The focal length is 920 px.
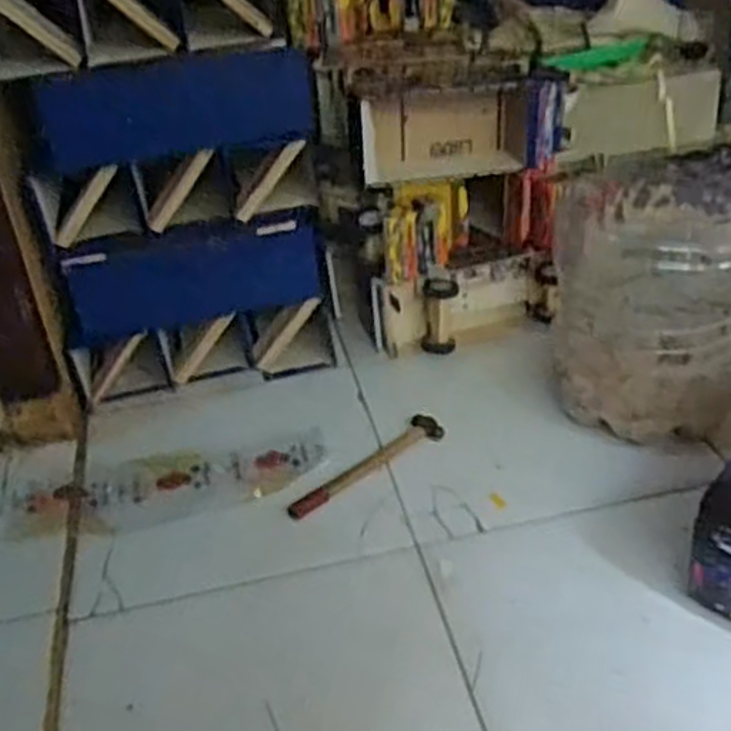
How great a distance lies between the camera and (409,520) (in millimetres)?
1082

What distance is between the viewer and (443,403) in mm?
1252

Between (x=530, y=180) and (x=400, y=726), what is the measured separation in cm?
77.1

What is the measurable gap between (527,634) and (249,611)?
290 millimetres

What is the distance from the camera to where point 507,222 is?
1.333 meters

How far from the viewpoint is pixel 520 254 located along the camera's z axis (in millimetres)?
1349

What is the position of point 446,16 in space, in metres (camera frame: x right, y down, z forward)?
(0.129, -0.560, 1.443)

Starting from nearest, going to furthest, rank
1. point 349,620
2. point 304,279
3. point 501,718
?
point 501,718
point 349,620
point 304,279

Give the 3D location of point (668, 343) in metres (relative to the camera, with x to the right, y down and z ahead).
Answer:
(0.355, -0.026, 1.077)

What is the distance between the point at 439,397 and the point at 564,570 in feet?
1.114

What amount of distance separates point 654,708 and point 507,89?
2.619 ft

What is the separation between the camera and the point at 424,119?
4.224 ft

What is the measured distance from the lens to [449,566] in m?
1.026

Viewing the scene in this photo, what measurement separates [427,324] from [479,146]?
27.3 cm

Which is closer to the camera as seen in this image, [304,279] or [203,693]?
[203,693]

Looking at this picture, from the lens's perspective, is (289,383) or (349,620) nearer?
(349,620)

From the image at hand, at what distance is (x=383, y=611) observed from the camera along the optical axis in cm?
98.5

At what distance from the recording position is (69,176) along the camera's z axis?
115.3cm

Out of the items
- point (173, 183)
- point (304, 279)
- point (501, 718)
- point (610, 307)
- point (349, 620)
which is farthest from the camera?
point (304, 279)

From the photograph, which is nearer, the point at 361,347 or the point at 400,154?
the point at 400,154

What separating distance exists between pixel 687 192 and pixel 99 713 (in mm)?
914

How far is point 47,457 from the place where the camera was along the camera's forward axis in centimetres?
115.8

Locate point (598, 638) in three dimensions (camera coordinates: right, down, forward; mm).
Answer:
(227, 266, 915)
